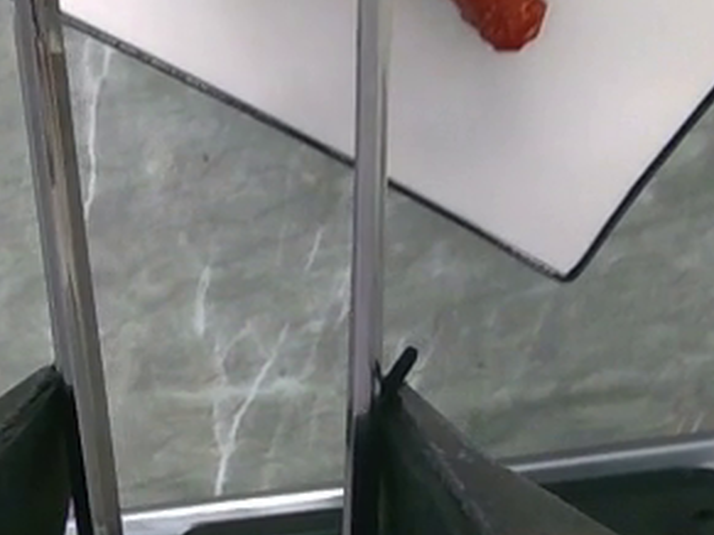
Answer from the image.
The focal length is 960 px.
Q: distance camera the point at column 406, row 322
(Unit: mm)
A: 304 millimetres.
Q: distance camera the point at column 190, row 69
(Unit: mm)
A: 228 millimetres.
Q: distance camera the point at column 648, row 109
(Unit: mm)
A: 240 millimetres.
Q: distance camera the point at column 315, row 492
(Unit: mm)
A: 351 millimetres.
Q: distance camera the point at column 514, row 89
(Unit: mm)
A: 238 millimetres.
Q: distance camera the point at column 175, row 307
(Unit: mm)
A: 296 millimetres.
